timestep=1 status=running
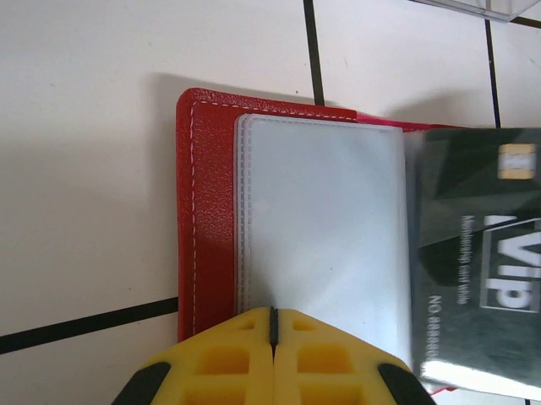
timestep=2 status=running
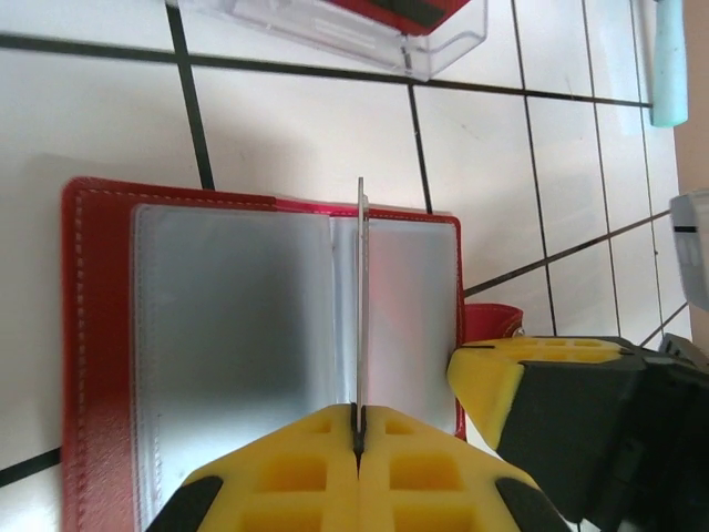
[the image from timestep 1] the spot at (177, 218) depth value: 0.090 m
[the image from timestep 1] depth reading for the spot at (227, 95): 0.087 m
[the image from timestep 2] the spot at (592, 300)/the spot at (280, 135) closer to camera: the spot at (280, 135)
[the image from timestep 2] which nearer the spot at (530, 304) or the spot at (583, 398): the spot at (583, 398)
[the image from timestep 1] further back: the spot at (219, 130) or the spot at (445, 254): the spot at (445, 254)
